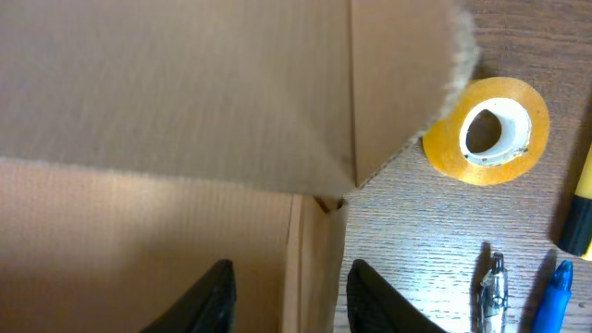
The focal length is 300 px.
- Does the yellow tape roll @ x=500, y=95 measure less than 10 centimeters from side to side?
- yes
- Depth-wise, the blue-capped marker or the yellow tape roll @ x=500, y=95: which comes first? Tell me briefly.
- The yellow tape roll is nearer.
- Please compute the straight-line distance between the box @ x=188, y=191 and the yellow highlighter @ x=576, y=237. Measure in centimeters. Tell me briefly.
- That's roughly 22.0 centimeters.
